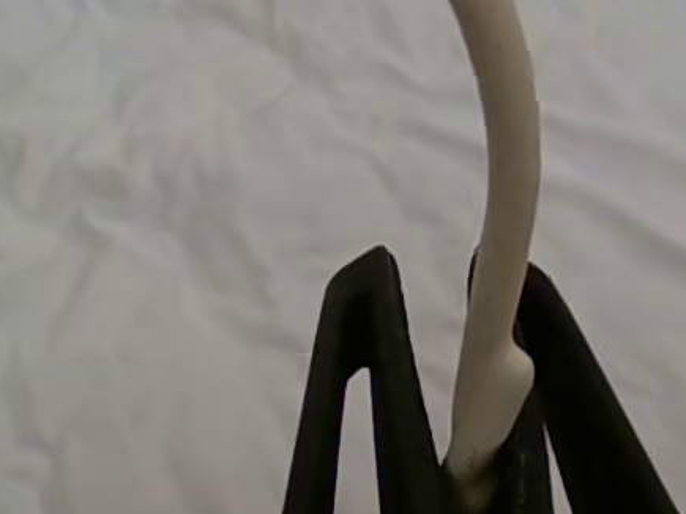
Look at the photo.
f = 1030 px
The range from the camera to the point at (5, 434) is 52.0 cm.
The z-distance from the camera to the point at (614, 62) is 69.1 cm.
Relative to the camera, the point at (273, 322) sits at a depth of 56.9 cm.
Of the point at (666, 443) and the point at (445, 71), the one nearer the lens is the point at (666, 443).
From where the picture was taken, the point at (669, 376) is about 55.6 cm away.
Relative to the camera, the point at (428, 186) sits at a depth of 62.5 cm.
